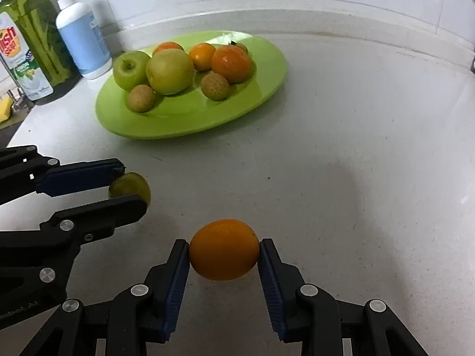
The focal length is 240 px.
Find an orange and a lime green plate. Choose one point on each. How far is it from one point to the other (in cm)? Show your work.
Orange: at (225, 247), depth ≈ 10.5 cm
Lime green plate: at (184, 113), depth ≈ 21.1 cm
Offset in the image plane ≈ 9.8 cm
Depth offset = 21.1 - 10.5 = 10.6 cm
Total distance = √(offset in the image plane² + depth offset²) = √(9.8² + 10.6²) = 14.4 cm
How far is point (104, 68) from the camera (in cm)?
32.0
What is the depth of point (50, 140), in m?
0.250
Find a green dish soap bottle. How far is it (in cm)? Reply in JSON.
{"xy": [47, 61], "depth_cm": 26.2}
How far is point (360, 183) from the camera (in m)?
0.155
